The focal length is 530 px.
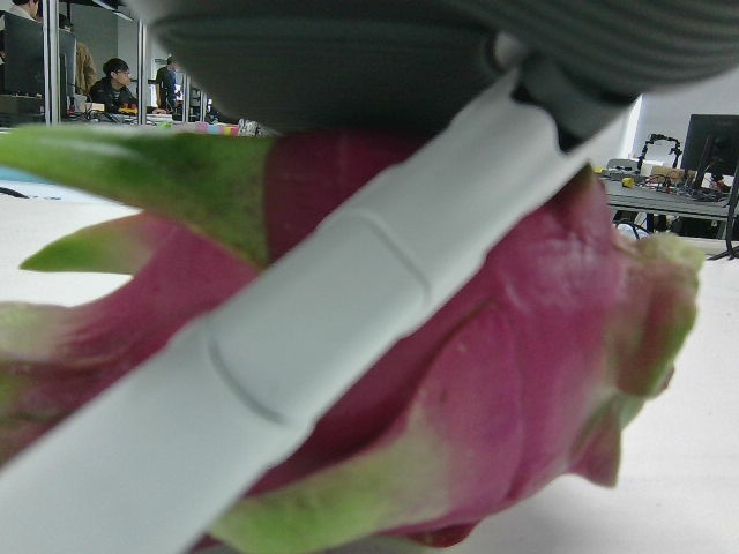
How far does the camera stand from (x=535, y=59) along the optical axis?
2.82 inches

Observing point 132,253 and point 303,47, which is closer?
point 303,47

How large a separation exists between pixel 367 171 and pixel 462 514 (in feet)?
0.203

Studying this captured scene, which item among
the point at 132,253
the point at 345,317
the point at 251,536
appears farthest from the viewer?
the point at 132,253

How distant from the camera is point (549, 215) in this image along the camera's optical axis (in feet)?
0.291

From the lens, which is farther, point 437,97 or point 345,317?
point 437,97

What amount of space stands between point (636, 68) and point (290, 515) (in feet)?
0.257

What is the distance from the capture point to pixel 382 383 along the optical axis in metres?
0.083

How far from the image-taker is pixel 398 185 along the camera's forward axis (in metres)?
0.067

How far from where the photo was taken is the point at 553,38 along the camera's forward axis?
0.065 metres

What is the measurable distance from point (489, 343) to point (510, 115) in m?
0.034

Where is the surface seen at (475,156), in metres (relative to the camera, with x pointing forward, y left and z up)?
(0.068, -0.013, 0.015)

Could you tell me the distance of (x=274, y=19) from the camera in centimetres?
7.4

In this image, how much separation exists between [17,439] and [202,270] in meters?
0.037

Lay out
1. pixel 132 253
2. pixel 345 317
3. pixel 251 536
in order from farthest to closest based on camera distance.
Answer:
pixel 132 253, pixel 251 536, pixel 345 317

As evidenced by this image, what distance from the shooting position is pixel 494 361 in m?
0.084

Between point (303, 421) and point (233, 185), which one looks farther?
point (233, 185)

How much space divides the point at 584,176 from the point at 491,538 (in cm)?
10.5

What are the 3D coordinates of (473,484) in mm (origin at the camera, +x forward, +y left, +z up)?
(89, -17, -35)

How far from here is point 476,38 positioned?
0.243ft

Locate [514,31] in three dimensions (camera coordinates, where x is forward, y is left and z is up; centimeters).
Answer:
(6.6, -1.8, 3.0)

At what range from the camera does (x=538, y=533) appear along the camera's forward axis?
151mm
